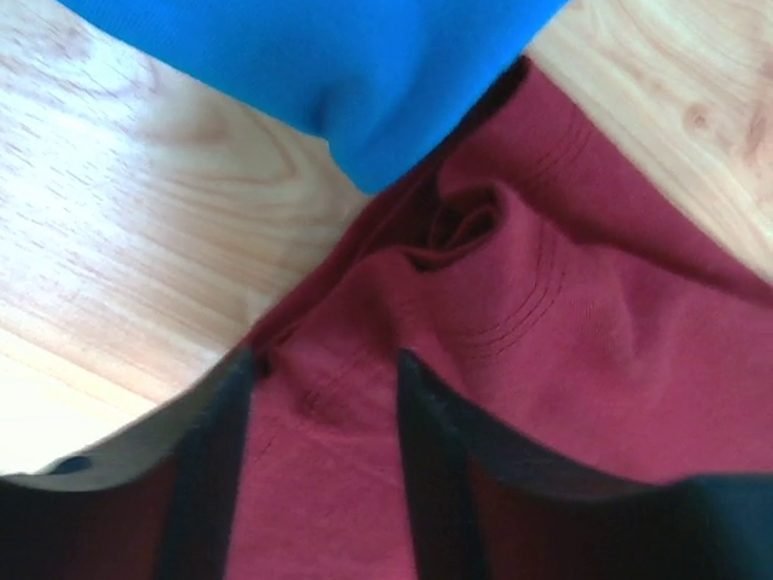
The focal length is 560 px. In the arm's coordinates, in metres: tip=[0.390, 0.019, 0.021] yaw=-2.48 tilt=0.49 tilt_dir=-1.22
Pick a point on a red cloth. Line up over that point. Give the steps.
Red cloth: pixel (524, 261)
Going straight down, the gripper lands at: (320, 361)
Gap right in the picture: about 0.044 m
Gap up in the picture: about 0.034 m
Picture right, in the arm's axes = (cos(yaw), sin(yaw)) = (cos(-2.48), sin(-2.48)) = (-0.789, -0.614)
Picture up, in the arm's axes = (-sin(yaw), cos(yaw)) = (0.614, -0.789)
Move = gap right * picture right + gap up * picture up = 0.044 * (-0.789, -0.614) + 0.034 * (0.614, -0.789) = (-0.014, -0.054) m
New position = tip + move = (0.390, 0.019) + (-0.014, -0.054) = (0.376, -0.035) m
Length of the move = sqrt((-0.014)^2 + (-0.054)^2) = 0.056 m
Lined up already (within 0.02 m)? 0.056 >= 0.02, so no
